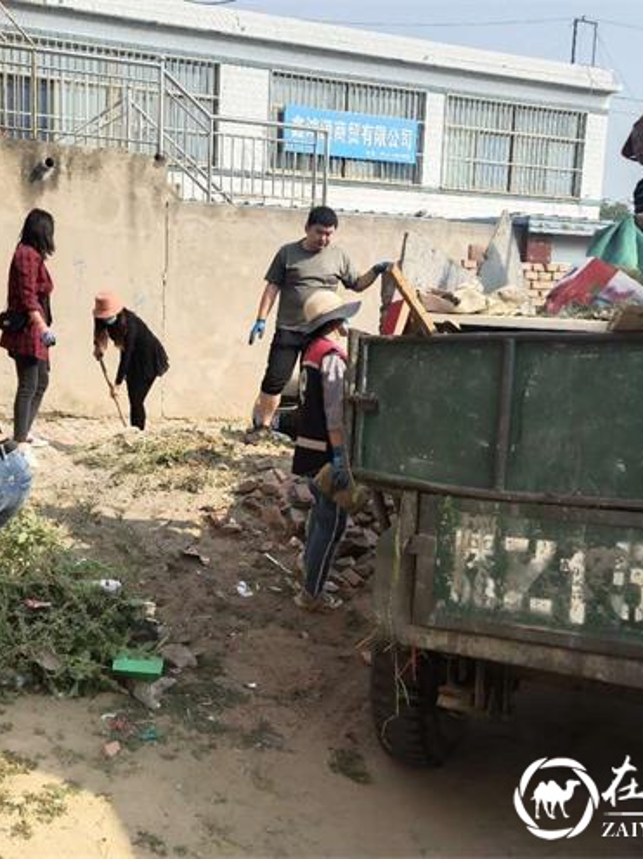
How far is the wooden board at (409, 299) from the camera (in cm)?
323.9
